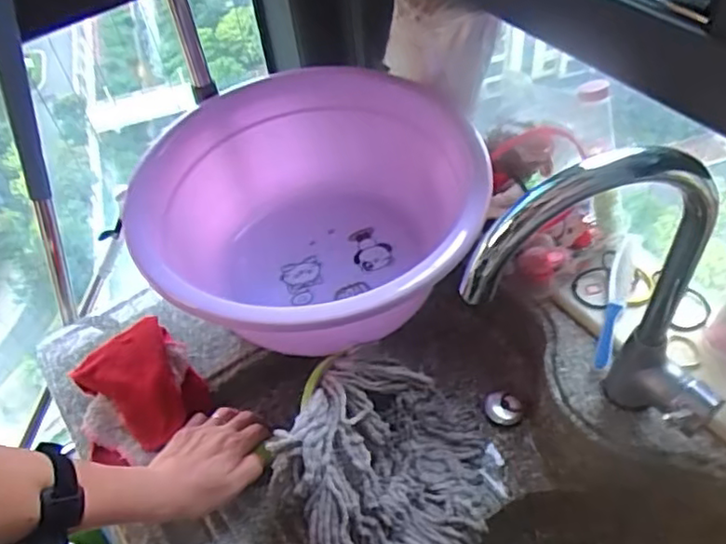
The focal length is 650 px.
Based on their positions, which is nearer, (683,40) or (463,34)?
(683,40)

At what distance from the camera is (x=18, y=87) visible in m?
0.700

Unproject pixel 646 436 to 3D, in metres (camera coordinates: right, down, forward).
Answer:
(0.280, 0.163, 0.639)

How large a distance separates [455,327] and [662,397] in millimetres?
310

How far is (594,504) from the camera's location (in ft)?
2.364

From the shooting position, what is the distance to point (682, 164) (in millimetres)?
425

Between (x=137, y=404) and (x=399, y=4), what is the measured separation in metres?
0.566

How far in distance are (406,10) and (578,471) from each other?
572mm

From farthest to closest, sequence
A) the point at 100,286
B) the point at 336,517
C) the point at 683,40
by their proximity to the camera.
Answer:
1. the point at 100,286
2. the point at 336,517
3. the point at 683,40

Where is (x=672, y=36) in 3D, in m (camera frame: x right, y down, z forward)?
(0.241, -0.183, 0.503)

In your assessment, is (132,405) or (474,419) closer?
(132,405)

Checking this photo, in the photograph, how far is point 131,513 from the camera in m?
0.567

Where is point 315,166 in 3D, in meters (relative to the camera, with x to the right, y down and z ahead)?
(-0.063, -0.141, 0.865)

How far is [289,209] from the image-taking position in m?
0.867

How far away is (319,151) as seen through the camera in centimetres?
85.8

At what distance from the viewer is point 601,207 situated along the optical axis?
2.473ft

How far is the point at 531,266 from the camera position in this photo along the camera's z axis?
2.372ft

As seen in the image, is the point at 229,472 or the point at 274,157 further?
the point at 274,157

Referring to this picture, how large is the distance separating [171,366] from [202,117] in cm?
31.5

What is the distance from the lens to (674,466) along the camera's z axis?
0.636 m

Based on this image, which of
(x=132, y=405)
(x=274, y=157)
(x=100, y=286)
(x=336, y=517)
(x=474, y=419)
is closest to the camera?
(x=336, y=517)

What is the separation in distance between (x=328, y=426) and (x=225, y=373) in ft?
0.622

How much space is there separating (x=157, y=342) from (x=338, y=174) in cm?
32.0
